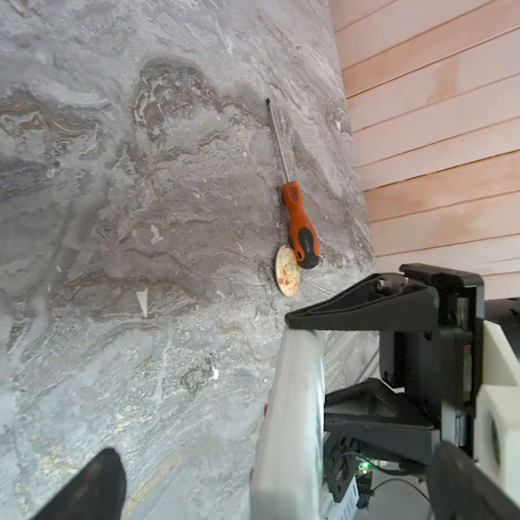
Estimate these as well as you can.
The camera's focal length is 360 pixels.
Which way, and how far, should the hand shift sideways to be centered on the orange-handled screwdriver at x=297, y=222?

Approximately 3 cm right.

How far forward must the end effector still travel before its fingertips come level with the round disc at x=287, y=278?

Approximately 30 cm.

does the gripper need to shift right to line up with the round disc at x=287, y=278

yes

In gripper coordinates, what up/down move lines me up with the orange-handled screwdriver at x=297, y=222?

Move 7 cm down.

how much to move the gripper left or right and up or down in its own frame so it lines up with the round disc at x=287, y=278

Move 2 cm right and 12 cm down.

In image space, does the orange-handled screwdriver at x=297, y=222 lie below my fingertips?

No.

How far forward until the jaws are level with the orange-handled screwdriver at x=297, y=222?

35 cm forward.

